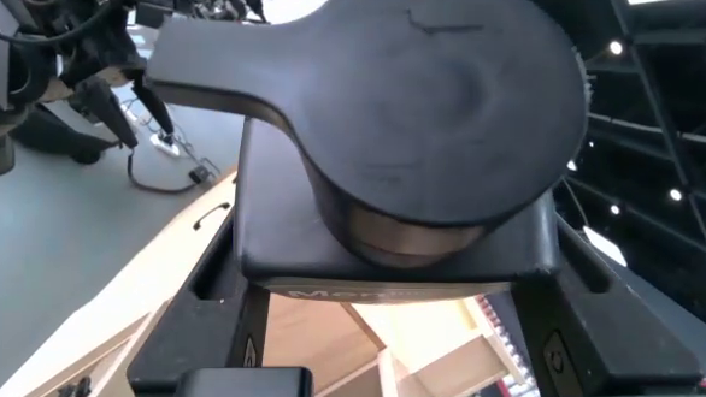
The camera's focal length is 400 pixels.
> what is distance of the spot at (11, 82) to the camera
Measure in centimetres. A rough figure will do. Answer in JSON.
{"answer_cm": 39}
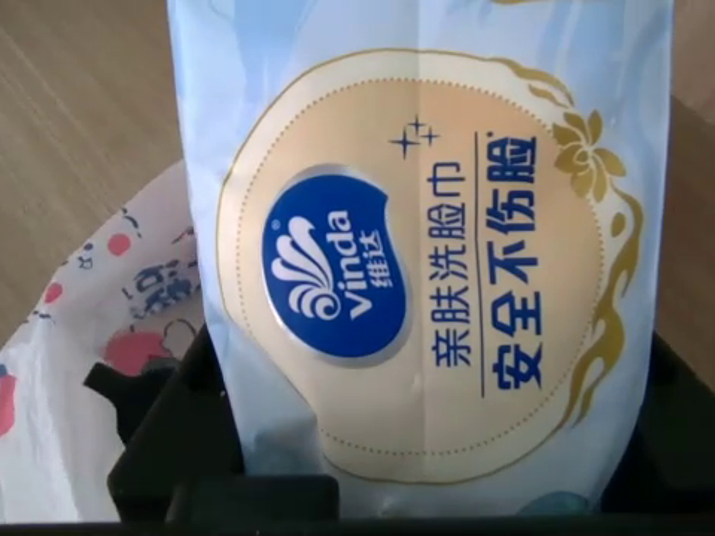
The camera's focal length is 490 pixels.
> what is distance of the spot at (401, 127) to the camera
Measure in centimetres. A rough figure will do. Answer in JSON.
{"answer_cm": 6}
